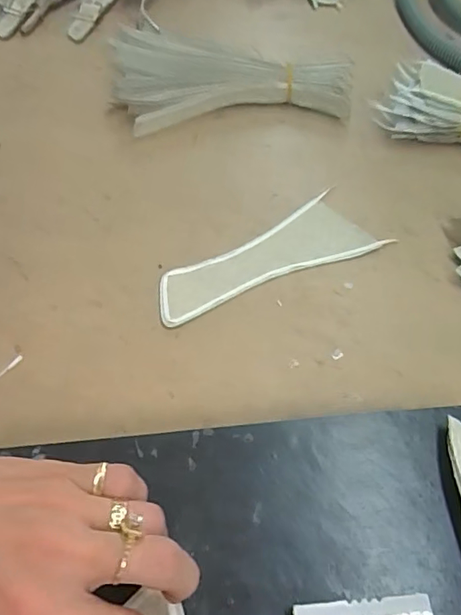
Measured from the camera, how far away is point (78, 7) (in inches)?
19.63

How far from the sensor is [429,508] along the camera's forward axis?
24.6 cm

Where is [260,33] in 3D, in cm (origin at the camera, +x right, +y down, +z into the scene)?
(3.1, -26.6, 50.5)

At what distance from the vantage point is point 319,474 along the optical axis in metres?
0.256

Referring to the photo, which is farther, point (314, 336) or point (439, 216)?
point (439, 216)

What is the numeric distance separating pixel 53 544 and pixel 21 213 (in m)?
0.259

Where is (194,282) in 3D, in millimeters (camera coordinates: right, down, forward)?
(-23, -16, 346)

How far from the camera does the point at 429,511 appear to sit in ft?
0.803

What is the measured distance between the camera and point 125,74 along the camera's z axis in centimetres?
43.7

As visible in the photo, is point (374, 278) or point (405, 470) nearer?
point (405, 470)

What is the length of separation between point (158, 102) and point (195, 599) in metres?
0.354

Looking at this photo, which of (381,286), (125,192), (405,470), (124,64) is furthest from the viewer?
(124,64)

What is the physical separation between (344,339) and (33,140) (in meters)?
0.291

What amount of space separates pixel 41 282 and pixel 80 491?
0.180 metres

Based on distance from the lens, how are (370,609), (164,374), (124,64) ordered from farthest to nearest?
1. (124,64)
2. (164,374)
3. (370,609)

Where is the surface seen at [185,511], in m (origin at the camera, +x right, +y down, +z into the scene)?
(-0.022, 0.100, 0.246)

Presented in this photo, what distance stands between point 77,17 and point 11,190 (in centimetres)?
21.2

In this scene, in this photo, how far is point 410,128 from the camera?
409mm

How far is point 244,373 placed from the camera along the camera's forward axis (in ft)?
1.017

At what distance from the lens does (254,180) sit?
0.401m

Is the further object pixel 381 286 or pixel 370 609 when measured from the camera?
pixel 381 286

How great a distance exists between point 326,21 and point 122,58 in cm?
21.2

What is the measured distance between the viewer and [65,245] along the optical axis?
364 millimetres
